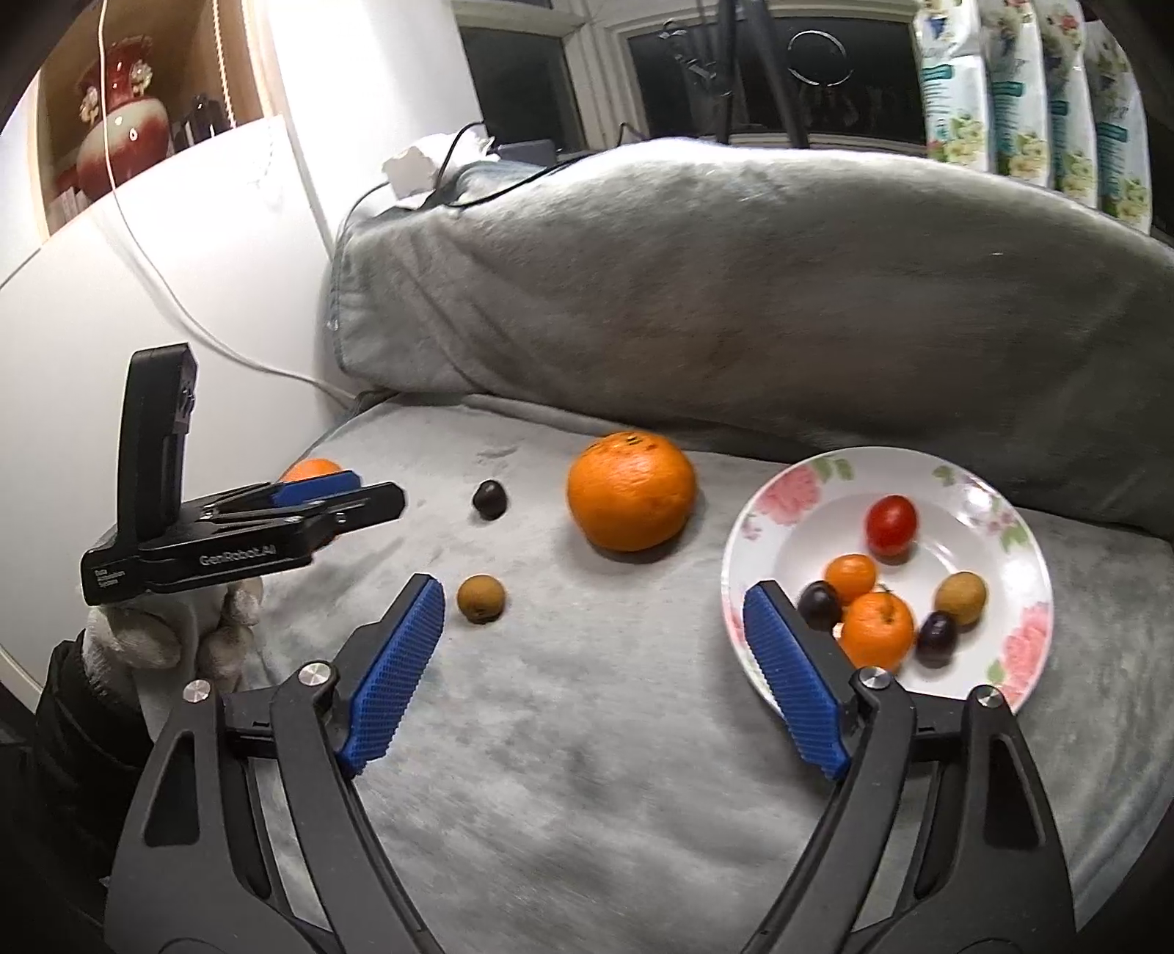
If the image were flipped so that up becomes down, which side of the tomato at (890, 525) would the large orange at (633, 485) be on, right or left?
left
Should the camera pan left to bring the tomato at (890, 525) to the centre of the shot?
no
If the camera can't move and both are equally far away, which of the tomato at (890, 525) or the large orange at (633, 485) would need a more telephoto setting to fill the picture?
the tomato
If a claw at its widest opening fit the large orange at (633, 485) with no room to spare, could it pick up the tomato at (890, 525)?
yes
